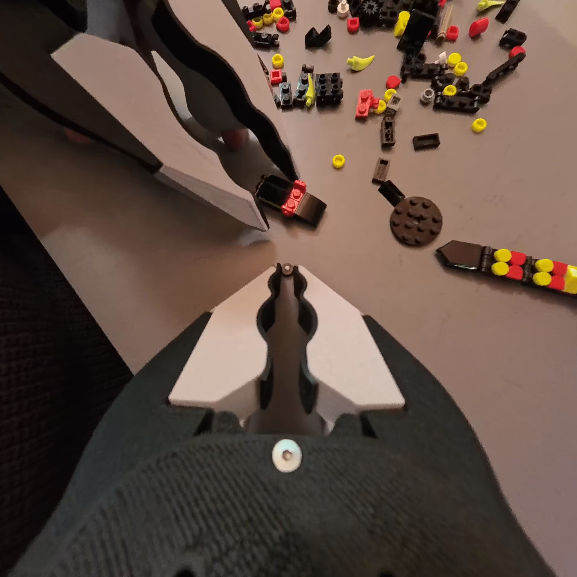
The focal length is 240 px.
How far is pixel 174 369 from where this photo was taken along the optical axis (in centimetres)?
7.2

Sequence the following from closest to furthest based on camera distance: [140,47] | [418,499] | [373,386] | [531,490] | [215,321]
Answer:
[418,499] < [373,386] < [215,321] < [140,47] < [531,490]

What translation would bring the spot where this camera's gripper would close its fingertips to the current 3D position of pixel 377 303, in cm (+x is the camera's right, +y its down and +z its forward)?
(5.6, 2.4, 0.0)

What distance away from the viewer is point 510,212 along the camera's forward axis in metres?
0.16

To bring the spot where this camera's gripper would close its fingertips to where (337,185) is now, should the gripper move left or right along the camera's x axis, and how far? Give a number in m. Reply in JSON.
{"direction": "right", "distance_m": 0.033}

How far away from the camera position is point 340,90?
160mm

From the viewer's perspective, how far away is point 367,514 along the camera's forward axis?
4.2 cm

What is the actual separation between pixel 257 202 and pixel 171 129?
0.164 ft

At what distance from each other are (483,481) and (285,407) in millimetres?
112

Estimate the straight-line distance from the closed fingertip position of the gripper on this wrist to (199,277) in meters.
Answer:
0.06

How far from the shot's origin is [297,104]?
167 millimetres

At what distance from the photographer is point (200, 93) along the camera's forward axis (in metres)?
0.14

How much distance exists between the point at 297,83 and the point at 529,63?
0.16 metres

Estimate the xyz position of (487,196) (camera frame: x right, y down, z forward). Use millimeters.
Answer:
(129, -60, 157)

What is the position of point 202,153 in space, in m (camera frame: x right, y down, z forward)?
(-0.039, -0.061, 0.109)

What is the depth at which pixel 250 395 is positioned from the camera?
69mm

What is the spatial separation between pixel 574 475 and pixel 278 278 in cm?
20.4

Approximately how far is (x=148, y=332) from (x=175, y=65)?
149 millimetres

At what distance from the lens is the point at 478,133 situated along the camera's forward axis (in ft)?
0.53

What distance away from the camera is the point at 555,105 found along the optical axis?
16.1 centimetres

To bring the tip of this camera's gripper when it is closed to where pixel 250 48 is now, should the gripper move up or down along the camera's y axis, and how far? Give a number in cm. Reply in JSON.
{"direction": "up", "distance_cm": 10.0}

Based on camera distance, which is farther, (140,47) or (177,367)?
(140,47)

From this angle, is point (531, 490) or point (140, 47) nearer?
point (140, 47)

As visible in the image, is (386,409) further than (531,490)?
No

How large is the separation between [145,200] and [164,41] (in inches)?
3.43

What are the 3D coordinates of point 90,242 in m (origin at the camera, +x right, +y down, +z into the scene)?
(-0.133, -0.030, 0.162)

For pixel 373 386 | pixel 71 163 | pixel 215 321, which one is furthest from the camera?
pixel 71 163
